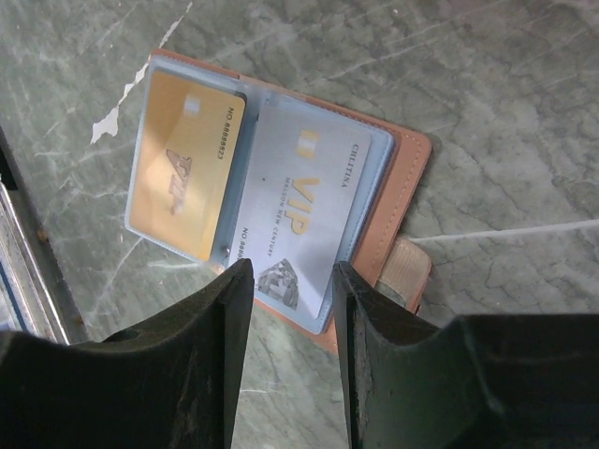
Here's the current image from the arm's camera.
(1) To drag the pale plastic VIP credit card at <308, 201> away from the gold plastic card at <184, 178>, should I pull it rightward in the picture?
Solution: yes
(2) Suppose a fan blew on the gold plastic card at <184, 178> from the side that faces away from the centre of the picture. Which way would it get pushed, right or left?
Solution: right
